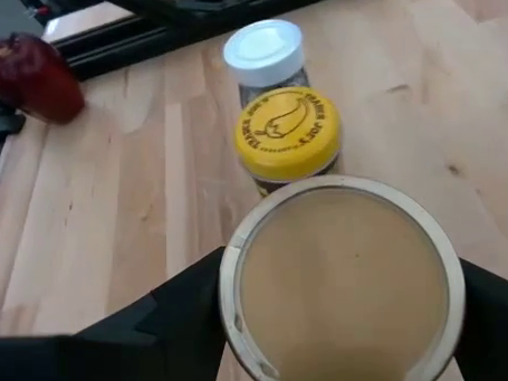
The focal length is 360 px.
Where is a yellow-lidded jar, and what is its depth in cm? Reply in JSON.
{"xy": [286, 135], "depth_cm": 15.5}
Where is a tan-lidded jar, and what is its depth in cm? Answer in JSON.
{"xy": [341, 283], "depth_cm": 8.6}
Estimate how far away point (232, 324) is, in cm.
8.2
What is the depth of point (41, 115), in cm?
36.7
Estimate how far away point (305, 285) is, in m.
0.09
